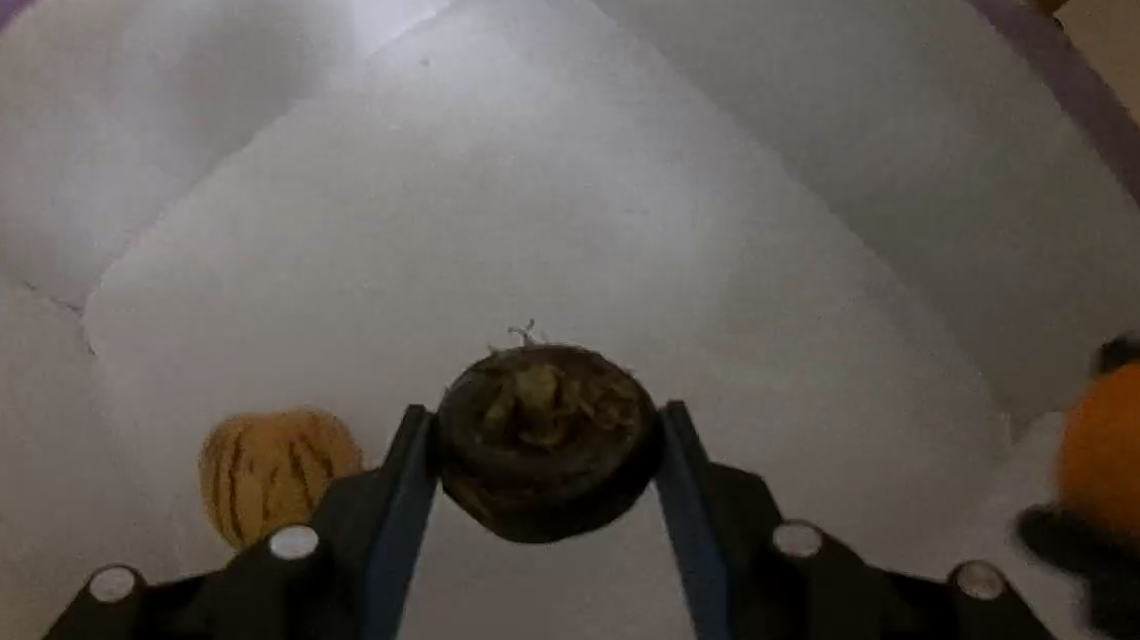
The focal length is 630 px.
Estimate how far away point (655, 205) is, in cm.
21.1
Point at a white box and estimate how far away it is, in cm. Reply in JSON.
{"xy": [447, 167], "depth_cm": 21.0}
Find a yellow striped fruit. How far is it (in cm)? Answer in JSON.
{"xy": [271, 472], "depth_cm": 13.4}
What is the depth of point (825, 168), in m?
0.208
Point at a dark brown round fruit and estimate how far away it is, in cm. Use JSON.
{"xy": [546, 438], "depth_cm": 10.7}
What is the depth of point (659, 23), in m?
0.222
